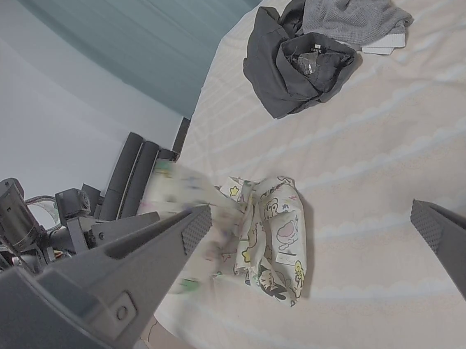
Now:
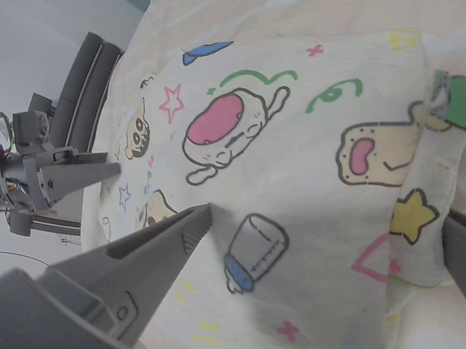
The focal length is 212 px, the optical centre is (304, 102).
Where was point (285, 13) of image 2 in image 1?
[278, 159]
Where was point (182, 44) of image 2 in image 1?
[227, 167]
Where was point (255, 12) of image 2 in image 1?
[265, 156]
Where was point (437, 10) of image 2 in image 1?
[333, 160]
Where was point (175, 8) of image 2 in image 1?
[216, 138]
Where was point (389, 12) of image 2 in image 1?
[316, 162]
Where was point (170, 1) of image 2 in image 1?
[210, 129]
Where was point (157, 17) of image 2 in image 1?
[202, 140]
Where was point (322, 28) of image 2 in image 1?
[292, 169]
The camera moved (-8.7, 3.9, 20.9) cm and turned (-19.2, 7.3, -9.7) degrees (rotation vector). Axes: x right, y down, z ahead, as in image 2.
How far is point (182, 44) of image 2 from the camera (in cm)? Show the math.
Same point in image 1: (227, 167)
Lens distortion: too large to triangulate
Estimated depth ~ 26.5 cm
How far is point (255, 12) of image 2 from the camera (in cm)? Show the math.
Same point in image 1: (265, 156)
Lens distortion: too large to triangulate
Estimated depth ~ 19.8 cm
